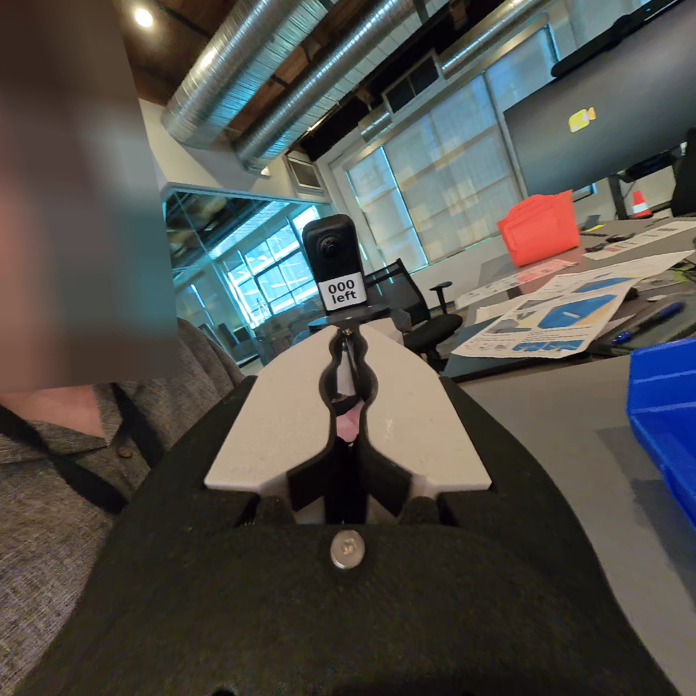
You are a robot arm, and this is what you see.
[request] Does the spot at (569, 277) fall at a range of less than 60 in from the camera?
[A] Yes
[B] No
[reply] A
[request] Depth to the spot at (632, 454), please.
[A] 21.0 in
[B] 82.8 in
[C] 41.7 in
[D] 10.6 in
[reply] D
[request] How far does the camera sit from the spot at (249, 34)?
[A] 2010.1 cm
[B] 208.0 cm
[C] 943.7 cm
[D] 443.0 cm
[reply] B
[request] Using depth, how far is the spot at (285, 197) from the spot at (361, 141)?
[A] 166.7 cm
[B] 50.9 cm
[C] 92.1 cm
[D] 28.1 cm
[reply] A
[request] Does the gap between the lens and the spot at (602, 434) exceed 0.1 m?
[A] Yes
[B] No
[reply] A
